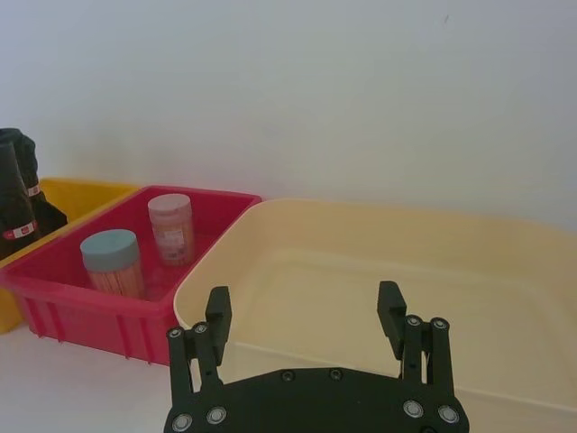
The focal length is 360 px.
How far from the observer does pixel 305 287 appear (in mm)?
413

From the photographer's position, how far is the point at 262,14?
394mm

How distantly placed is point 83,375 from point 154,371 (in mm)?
61

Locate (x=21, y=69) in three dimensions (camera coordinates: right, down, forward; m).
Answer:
(-0.385, -0.212, 0.503)

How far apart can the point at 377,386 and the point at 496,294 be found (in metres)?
0.349

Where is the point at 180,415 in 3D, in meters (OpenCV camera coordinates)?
(-0.031, 0.057, 0.101)

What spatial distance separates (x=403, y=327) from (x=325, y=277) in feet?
0.932

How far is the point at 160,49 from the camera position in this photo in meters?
0.441

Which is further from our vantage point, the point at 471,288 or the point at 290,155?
the point at 290,155

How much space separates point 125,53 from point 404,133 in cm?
36.7

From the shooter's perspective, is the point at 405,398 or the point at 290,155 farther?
the point at 290,155

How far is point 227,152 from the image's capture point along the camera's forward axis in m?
0.480

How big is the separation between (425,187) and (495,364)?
8.10 inches

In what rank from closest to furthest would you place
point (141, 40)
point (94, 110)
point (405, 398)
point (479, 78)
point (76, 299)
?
point (405, 398) < point (76, 299) < point (479, 78) < point (141, 40) < point (94, 110)

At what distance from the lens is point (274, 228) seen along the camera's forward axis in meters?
0.459

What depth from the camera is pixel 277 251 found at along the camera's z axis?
1.528ft

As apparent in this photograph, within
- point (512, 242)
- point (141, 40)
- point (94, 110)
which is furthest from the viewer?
point (94, 110)

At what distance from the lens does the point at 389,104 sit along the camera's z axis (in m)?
0.401

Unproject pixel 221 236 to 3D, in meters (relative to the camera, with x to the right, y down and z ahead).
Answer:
(-0.070, 0.021, 0.363)

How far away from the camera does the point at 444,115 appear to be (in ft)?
1.279

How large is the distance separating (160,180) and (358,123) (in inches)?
11.76

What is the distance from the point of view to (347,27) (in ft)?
1.238

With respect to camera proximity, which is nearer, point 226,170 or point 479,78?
point 479,78
